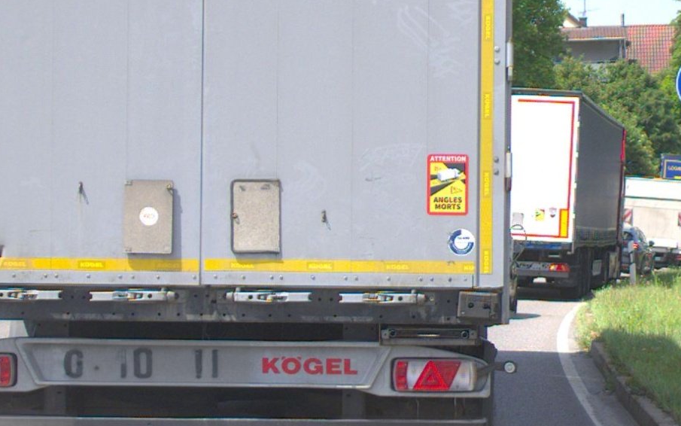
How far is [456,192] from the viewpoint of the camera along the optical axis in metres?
10.5

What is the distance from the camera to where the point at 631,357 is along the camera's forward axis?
23.9 metres

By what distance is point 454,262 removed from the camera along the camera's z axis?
10519mm

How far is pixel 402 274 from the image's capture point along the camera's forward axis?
10.5 m

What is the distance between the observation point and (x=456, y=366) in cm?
1066

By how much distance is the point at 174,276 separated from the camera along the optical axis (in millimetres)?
10592

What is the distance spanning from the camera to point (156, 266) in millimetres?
10595
